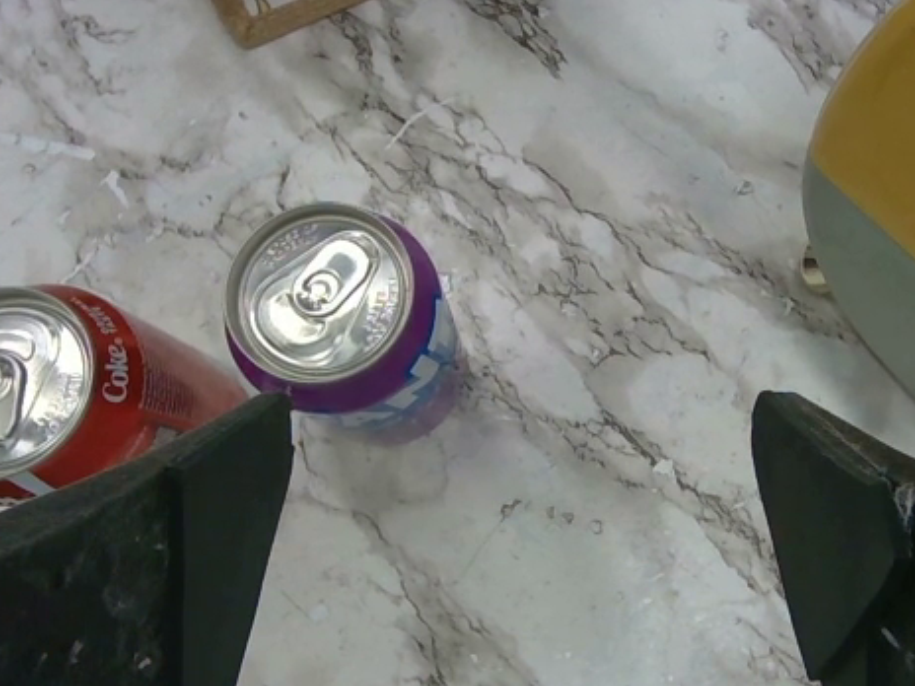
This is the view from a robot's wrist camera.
Which way to the red Coca-Cola can @ [52, 387] from the tool tip, left or right? Return JSON.
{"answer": "left"}
I need the distance between the fingertips and the purple aluminium beverage can @ [338, 312]. I need it in centimetres. Return JSON.
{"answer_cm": 9.2}
How far away along the pointing direction is the red Coca-Cola can @ [52, 387] from the gripper fingertips (centimetres)? Return JSON.
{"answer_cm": 4.0}
